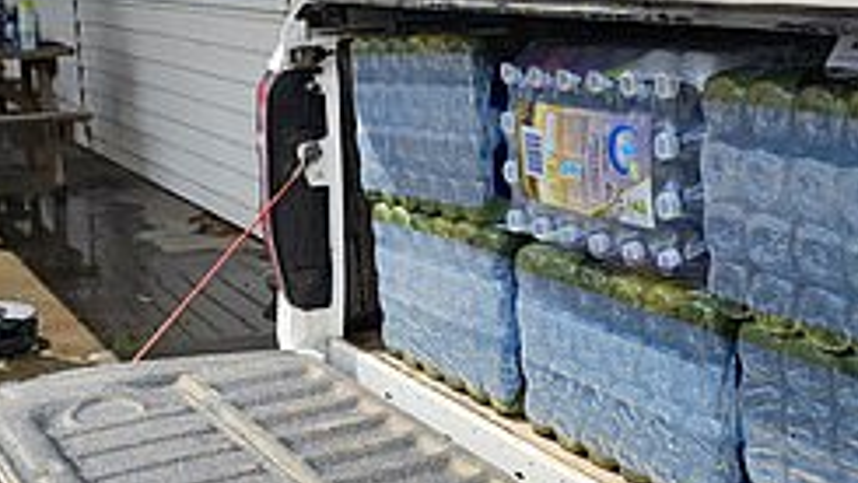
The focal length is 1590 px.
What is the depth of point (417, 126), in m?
3.11
